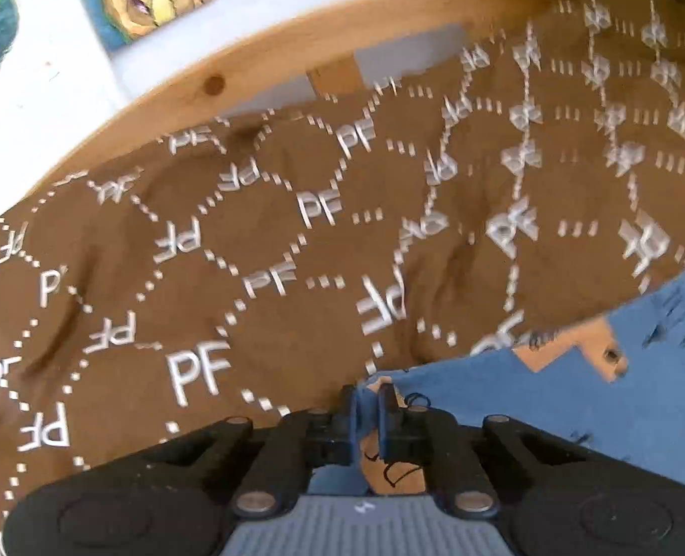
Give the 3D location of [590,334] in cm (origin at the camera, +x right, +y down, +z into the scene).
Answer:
(11.3, 2.4, 14.2)

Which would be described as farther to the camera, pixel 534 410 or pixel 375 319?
pixel 375 319

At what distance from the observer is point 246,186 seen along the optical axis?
0.869ft

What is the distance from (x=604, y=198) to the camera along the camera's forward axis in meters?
0.176

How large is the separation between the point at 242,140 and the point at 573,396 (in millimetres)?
292

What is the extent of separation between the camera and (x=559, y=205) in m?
0.187

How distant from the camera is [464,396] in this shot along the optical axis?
0.499 feet

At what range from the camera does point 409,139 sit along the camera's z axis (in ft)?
0.954

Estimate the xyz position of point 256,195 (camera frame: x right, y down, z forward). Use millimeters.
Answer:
(-63, -60, 262)

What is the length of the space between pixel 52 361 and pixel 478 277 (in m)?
0.251

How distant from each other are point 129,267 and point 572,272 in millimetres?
263

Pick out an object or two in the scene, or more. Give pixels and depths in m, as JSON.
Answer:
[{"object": "pants", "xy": [587, 407], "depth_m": 0.129}]

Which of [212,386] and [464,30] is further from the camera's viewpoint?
[464,30]

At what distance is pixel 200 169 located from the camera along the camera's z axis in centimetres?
26.3

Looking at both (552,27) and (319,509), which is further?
(552,27)

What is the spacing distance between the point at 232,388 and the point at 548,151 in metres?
0.244

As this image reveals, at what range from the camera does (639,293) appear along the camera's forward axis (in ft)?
0.479

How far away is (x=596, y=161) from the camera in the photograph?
0.625 ft
